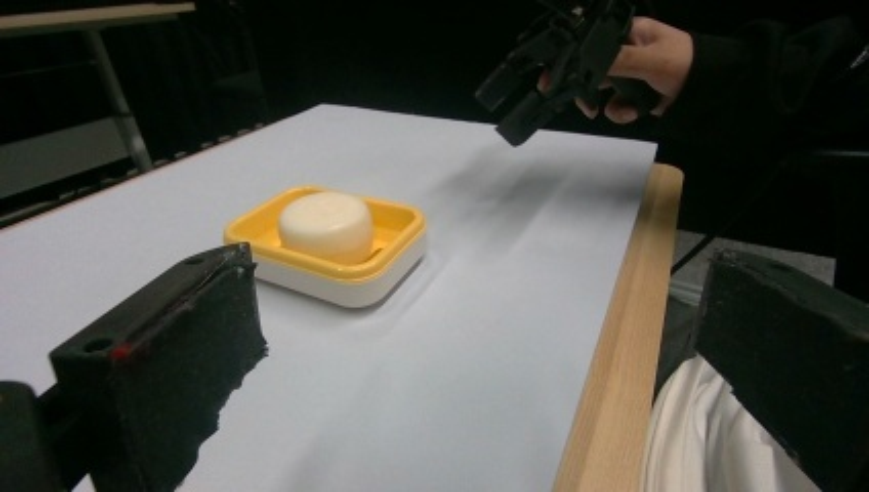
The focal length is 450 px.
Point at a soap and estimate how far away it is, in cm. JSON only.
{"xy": [326, 222], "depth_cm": 29.3}
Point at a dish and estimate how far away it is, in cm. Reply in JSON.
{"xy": [339, 277], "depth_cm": 26.9}
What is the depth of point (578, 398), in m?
0.22
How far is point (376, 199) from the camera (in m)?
0.34
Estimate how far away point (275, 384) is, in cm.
23.7
